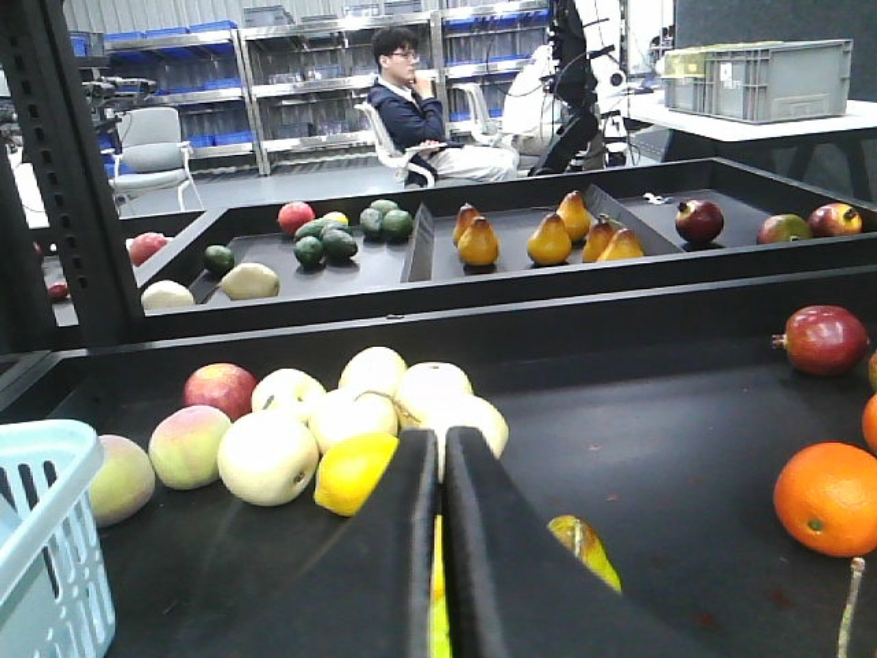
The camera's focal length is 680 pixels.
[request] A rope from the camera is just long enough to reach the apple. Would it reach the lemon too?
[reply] yes
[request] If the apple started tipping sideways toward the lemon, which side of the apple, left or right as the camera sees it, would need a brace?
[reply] left
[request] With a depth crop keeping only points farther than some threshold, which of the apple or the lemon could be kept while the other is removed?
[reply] the apple
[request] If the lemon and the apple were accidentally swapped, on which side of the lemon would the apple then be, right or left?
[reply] left
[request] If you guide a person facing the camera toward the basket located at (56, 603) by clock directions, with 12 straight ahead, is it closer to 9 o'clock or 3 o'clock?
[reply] 3 o'clock
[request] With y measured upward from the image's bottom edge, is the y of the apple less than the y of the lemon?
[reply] no
